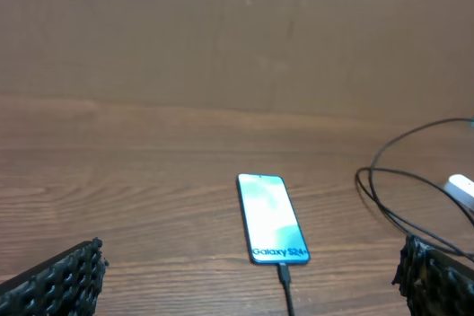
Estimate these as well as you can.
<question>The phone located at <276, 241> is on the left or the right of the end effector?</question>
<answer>Right.</answer>
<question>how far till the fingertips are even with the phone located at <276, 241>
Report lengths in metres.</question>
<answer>About 0.214 metres.</answer>
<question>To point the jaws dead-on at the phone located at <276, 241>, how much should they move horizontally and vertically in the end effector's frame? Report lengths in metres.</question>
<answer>0.043 metres right, 0.189 metres down.</answer>
